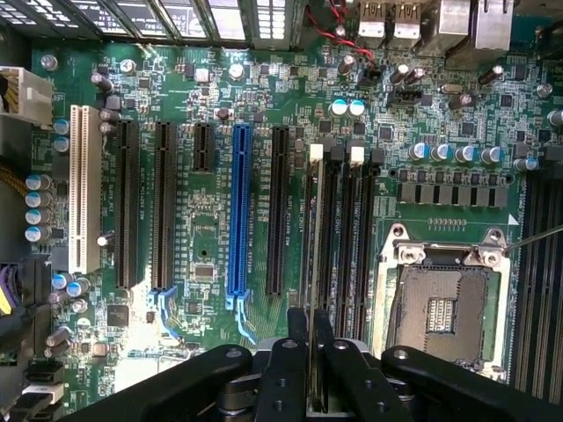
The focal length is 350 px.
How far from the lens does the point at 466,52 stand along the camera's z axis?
169 millimetres

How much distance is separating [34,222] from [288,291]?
0.14 metres

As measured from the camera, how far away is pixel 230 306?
0.18 meters

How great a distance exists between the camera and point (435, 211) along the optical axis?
0.635 ft

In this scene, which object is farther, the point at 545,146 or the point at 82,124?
the point at 545,146

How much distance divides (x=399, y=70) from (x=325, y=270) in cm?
11.2

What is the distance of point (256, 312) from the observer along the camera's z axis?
0.641 ft

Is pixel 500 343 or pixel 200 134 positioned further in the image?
pixel 500 343

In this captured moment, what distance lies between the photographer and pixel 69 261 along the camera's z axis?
6.95 inches

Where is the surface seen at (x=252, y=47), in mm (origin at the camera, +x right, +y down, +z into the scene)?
(-16, -91, 187)

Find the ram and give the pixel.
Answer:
(310, 263)

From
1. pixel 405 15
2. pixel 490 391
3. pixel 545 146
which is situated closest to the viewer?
pixel 490 391

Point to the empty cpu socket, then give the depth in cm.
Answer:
(440, 302), 19.5 cm

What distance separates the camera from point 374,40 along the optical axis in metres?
0.18

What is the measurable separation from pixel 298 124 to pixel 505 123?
0.12m

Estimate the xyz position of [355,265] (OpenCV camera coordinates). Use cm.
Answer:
(4.2, 2.8, 19.2)

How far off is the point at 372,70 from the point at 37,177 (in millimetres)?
180

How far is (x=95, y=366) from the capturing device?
0.640 feet

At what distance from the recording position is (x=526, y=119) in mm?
192
